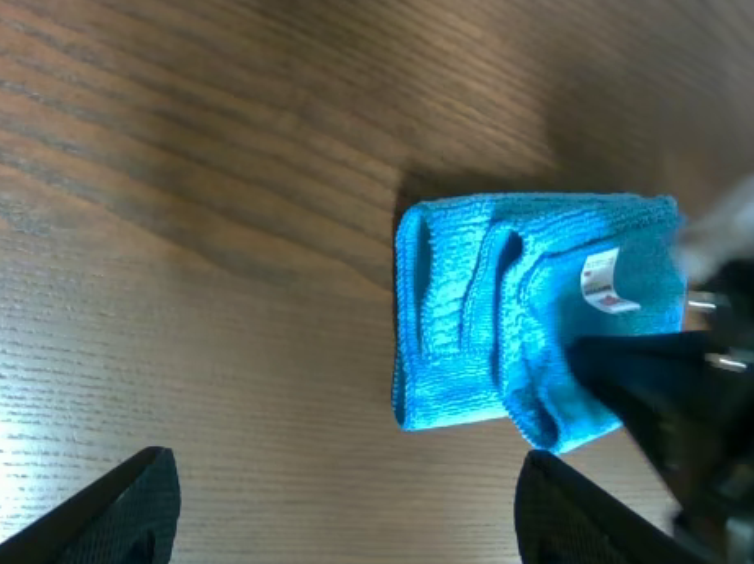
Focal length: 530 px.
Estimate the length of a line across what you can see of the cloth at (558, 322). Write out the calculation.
Real span ≈ 13.6 cm
Edge pixels: (396, 319), (679, 325)
Apparent span = √((679 − 396)² + (325 − 319)²) = 283 px
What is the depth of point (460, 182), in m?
0.256
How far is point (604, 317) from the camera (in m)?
0.240
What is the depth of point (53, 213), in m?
0.187
